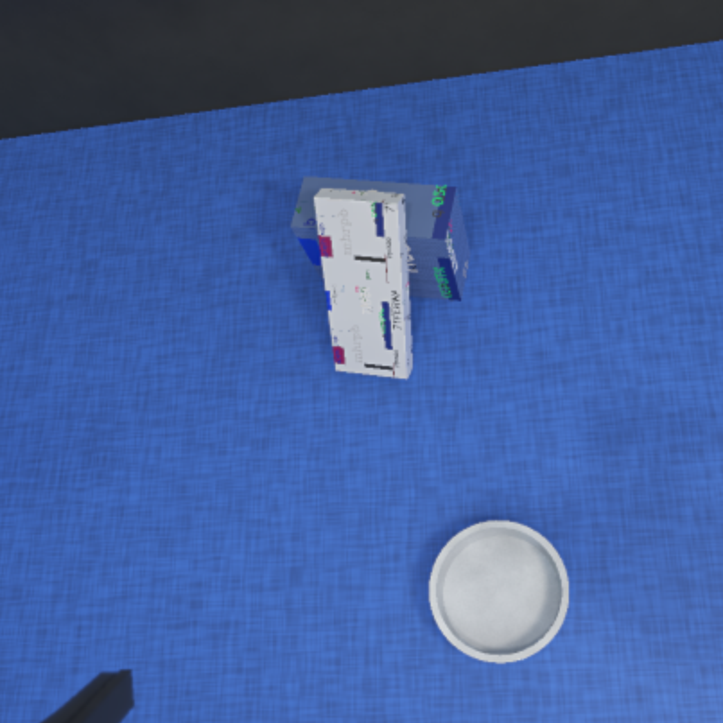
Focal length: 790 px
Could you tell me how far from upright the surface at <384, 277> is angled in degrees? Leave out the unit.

33

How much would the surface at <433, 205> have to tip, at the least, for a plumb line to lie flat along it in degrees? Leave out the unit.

90

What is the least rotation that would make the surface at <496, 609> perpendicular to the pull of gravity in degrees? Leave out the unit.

0

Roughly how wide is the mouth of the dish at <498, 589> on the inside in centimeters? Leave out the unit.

7.5

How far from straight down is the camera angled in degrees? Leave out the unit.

27

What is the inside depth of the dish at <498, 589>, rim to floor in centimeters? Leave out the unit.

2.0

